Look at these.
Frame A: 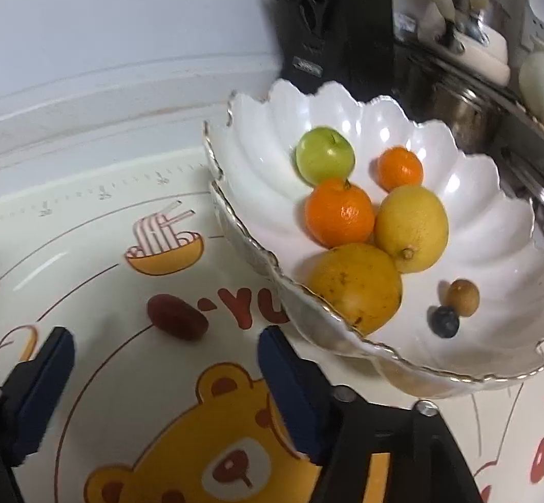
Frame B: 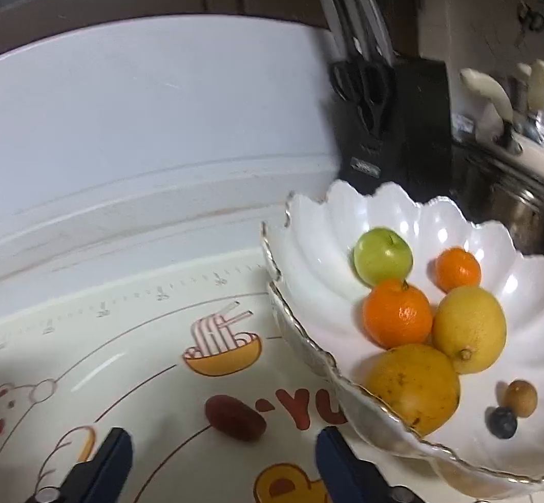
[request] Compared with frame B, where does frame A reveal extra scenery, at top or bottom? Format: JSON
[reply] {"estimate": "bottom"}
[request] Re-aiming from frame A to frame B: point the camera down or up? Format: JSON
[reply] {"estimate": "up"}
